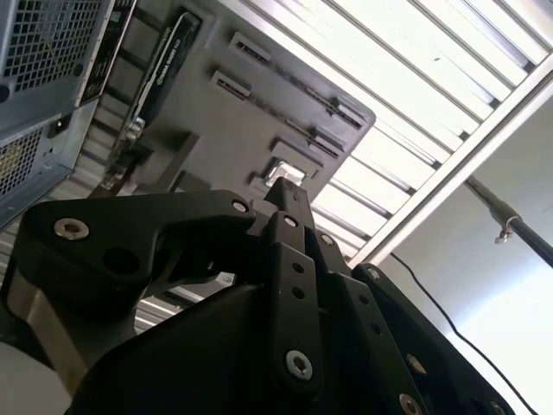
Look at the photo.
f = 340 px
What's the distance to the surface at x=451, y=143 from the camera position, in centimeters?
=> I'd estimate 36.3 cm.
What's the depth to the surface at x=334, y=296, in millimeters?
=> Maybe 94 mm.
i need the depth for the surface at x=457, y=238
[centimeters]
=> Close to 100.9 cm.
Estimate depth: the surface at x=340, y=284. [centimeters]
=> Roughly 9.5 cm from the viewpoint.
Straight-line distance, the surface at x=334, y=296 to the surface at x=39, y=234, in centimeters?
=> ~7.1 cm
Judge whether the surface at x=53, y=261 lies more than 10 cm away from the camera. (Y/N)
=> N
